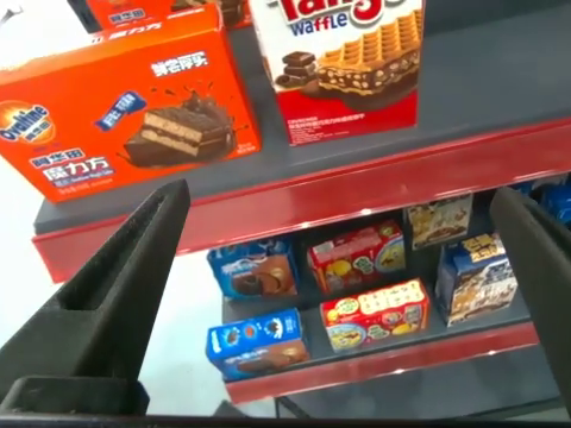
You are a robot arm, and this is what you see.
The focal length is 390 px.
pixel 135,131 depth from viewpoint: 10.7 in
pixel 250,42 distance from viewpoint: 16.0 in
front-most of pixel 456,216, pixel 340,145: pixel 340,145
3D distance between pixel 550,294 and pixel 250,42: 15.2 in
